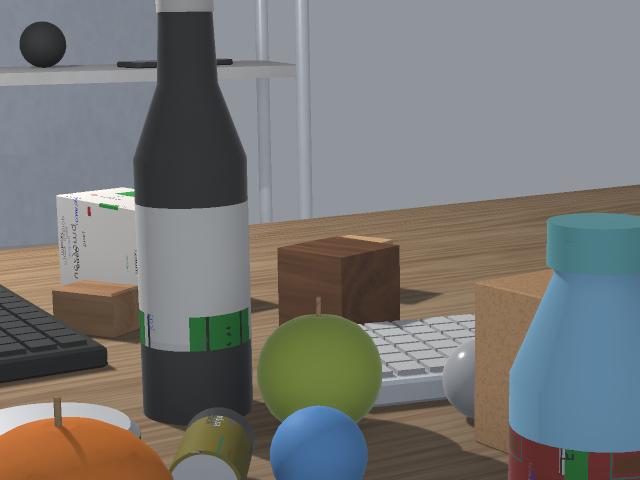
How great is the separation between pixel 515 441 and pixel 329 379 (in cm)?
26.1

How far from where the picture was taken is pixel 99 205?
0.959m

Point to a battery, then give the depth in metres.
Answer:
(214, 447), 0.546 metres

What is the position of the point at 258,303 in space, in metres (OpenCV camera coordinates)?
(-0.046, 0.047, 0.966)

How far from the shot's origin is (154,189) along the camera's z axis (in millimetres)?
663

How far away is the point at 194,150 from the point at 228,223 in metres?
0.042

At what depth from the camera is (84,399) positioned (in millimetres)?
730

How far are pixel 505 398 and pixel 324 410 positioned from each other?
0.108 meters

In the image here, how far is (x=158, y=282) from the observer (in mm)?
671

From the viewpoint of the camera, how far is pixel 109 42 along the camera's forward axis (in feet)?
17.729

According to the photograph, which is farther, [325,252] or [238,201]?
[325,252]

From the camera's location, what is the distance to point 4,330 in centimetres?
82.8

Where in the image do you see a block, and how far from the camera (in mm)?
(98, 308), 865 mm

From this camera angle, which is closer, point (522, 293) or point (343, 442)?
point (343, 442)

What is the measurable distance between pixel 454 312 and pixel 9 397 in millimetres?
335

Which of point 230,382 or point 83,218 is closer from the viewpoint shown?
point 230,382

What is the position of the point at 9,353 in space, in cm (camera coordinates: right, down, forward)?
(-18.5, 6.8, 77.3)

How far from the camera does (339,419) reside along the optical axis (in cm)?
55.7

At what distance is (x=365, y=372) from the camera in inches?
25.34
